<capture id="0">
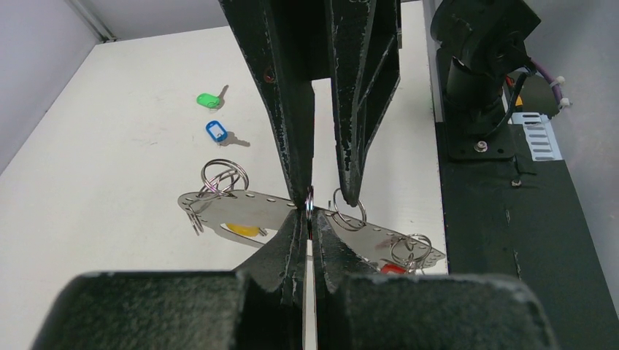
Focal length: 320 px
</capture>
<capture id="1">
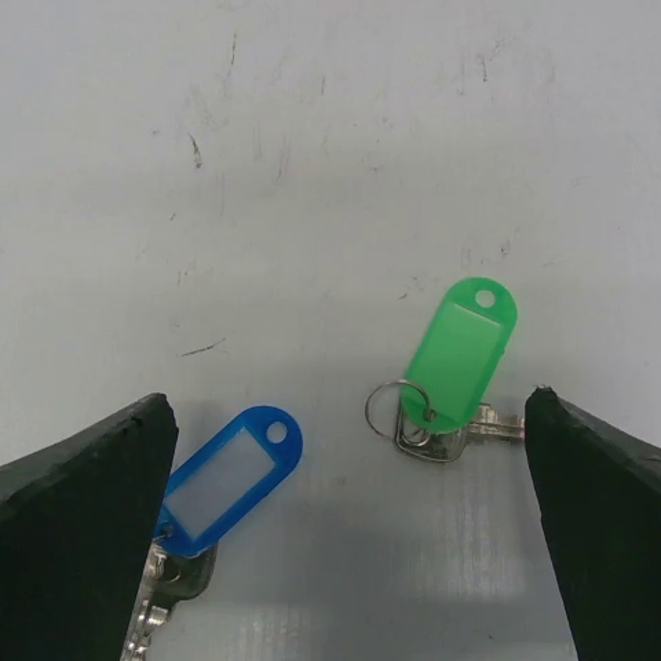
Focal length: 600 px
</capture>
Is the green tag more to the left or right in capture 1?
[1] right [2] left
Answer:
[1]
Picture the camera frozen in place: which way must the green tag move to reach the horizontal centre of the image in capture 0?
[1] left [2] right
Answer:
[2]
